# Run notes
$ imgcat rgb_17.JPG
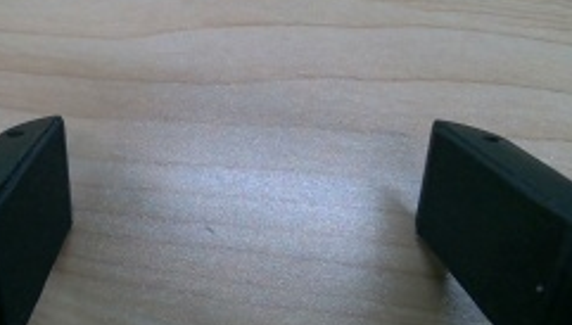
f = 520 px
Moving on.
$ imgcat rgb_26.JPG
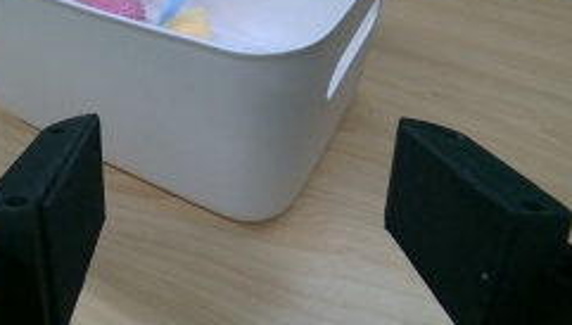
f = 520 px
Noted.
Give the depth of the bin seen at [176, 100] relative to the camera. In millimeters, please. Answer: 244
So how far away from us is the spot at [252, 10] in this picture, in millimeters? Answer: 408
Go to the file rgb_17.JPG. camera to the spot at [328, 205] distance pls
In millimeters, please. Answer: 109
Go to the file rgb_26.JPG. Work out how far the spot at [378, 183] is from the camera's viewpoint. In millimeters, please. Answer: 355
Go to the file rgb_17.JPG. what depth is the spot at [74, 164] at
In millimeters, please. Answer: 104
